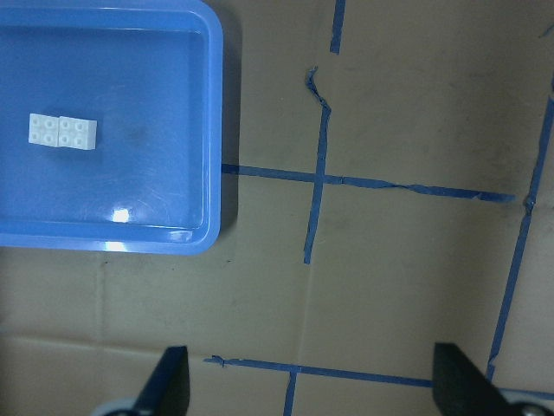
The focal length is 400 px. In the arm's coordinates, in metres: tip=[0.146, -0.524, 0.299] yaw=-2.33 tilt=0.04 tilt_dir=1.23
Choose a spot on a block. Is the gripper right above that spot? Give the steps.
Block: pixel (43, 126)
Spot straight below the gripper: (299, 224)
Error right in the picture: about -0.275 m
Error up in the picture: about 0.115 m
Picture right, in the arm's axes = (cos(yaw), sin(yaw)) = (cos(-2.33), sin(-2.33)) = (-0.688, -0.725)
Picture up, in the arm's axes = (-sin(yaw), cos(yaw)) = (0.725, -0.688)
Move = error right * picture right + error up * picture up = -0.275 * (-0.688, -0.725) + 0.115 * (0.725, -0.688) = (0.273, 0.120) m
Target = tip + move = (0.146, -0.524) + (0.273, 0.120) = (0.419, -0.404) m
Length of the move = sqrt(0.273^2 + 0.120^2) = 0.298 m
Lined up (within 0.02 m)? 0.298 >= 0.02, so no
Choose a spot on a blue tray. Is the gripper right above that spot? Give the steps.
Blue tray: pixel (135, 67)
Spot straight below the gripper: (299, 224)
Error right in the picture: about -0.176 m
Error up in the picture: about 0.176 m
Picture right, in the arm's axes = (cos(yaw), sin(yaw)) = (cos(-2.33), sin(-2.33)) = (-0.688, -0.725)
Picture up, in the arm's axes = (-sin(yaw), cos(yaw)) = (0.725, -0.688)
Move = error right * picture right + error up * picture up = -0.176 * (-0.688, -0.725) + 0.176 * (0.725, -0.688) = (0.249, 0.007) m
Target = tip + move = (0.146, -0.524) + (0.249, 0.007) = (0.395, -0.517) m
Length of the move = sqrt(0.249^2 + 0.007^2) = 0.249 m
Lined up (within 0.02 m)? 0.249 >= 0.02, so no
